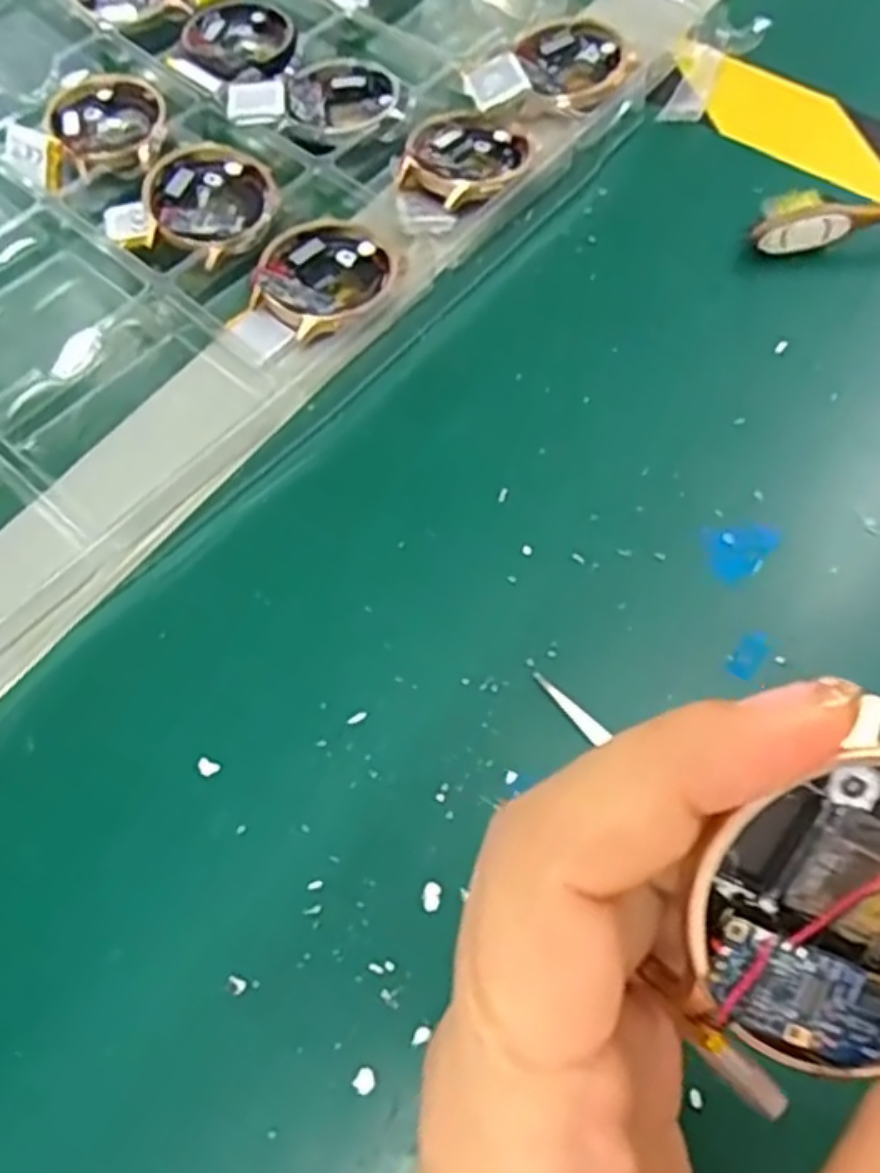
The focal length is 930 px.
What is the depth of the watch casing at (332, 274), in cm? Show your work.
Edge pixels: (367, 229), (278, 321)
Real span ≈ 4.2 cm
Span in the image = √((367 − 278)² + (321 − 229)²) = 128 px
Depth = focal length × real span ÷ span in the image = 930 × 4.2 ÷ 128 = 30.5 cm
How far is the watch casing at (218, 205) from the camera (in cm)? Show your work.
Edge pixels: (152, 167), (264, 233)
Real span ≈ 4.5 cm
Span in the image = √((264 − 152)² + (233 − 167)²) = 130 px
Depth = focal length × real span ÷ span in the image = 930 × 4.5 ÷ 130 = 32.2 cm
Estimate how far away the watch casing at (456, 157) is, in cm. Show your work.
Edge pixels: (399, 164), (528, 163)
Real span ≈ 4.5 cm
Span in the image = √((528 − 399)² + (164 − 163)²) = 129 px
Depth = focal length × real span ÷ span in the image = 930 × 4.5 ÷ 129 = 32.4 cm
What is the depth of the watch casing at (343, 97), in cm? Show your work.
Edge pixels: (286, 96), (400, 96)
Real span ≈ 4.3 cm
Span in the image = 400 − 286 = 114 px
Depth = focal length × real span ÷ span in the image = 930 × 4.3 ÷ 114 = 35.1 cm
